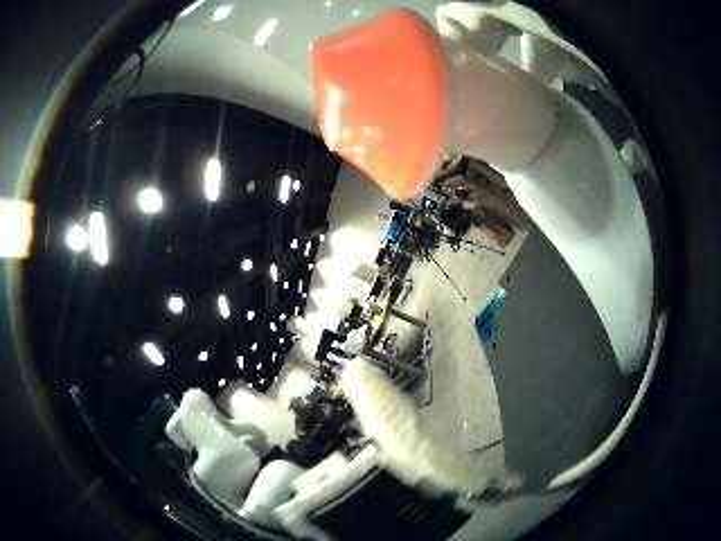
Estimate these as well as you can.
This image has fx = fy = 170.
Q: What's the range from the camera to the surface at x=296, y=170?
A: About 4.04 metres.
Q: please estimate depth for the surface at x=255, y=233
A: About 3.73 metres.
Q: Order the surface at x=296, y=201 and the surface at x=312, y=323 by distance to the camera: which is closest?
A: The surface at x=296, y=201.
